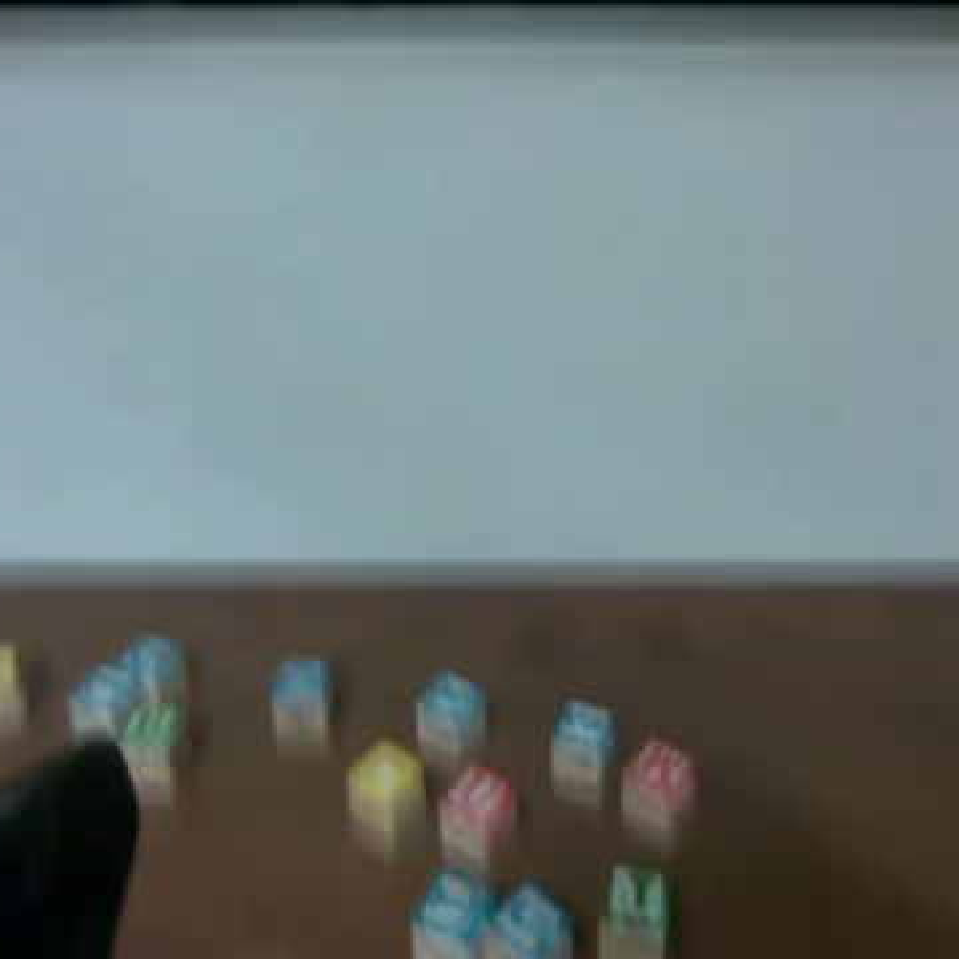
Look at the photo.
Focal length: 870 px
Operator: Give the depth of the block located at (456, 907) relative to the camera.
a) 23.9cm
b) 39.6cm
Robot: b
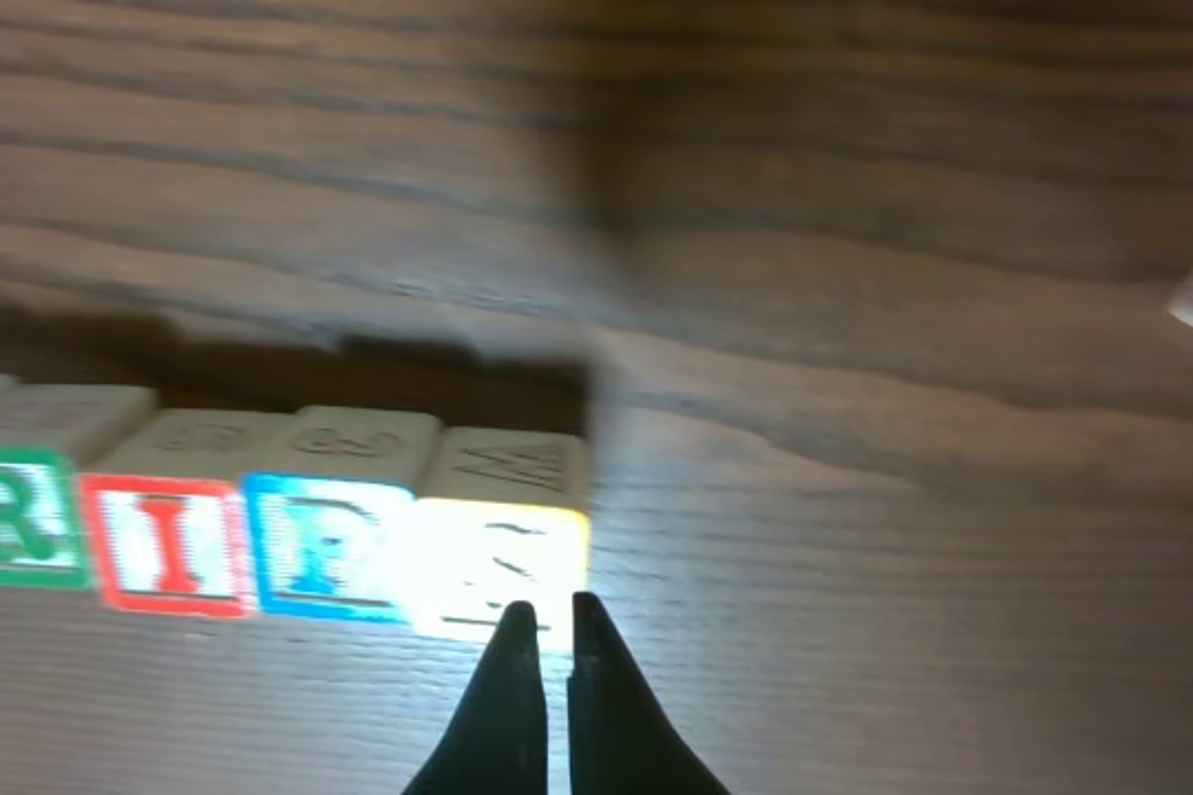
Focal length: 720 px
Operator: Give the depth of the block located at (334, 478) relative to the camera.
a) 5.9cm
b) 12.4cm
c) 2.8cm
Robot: b
